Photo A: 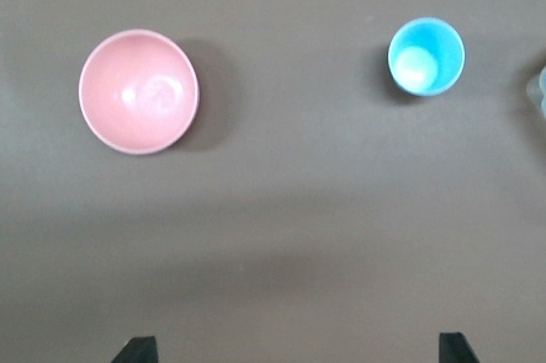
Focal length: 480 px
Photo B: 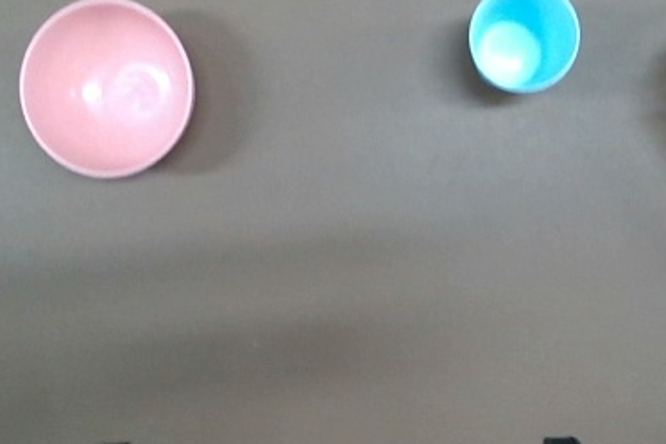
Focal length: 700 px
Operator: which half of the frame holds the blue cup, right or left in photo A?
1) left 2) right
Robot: 2
